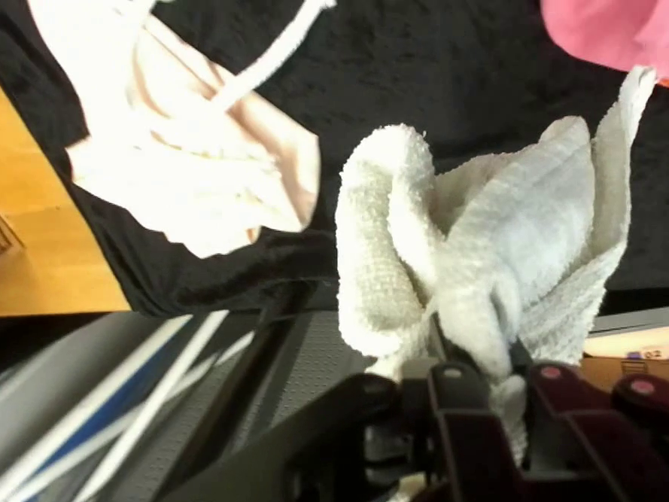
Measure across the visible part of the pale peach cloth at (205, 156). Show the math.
True size ~ 27.4 cm
Endpoints: (48, 47), (305, 226)
Size in the image = sqrt((305 - 48)**2 + (226 - 47)**2) = 313 px
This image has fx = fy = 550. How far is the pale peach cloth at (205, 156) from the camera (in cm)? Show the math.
Depth = focal length * true size / size in the image = 550 * 27.4 / 313 = 48.1 cm
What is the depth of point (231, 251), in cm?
59.6
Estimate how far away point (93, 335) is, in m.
1.381
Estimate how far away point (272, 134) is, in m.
0.488
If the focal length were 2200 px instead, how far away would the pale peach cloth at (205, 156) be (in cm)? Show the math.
Depth = focal length * true size / size in the image = 2200 * 27.4 / 313 = 192.6 cm
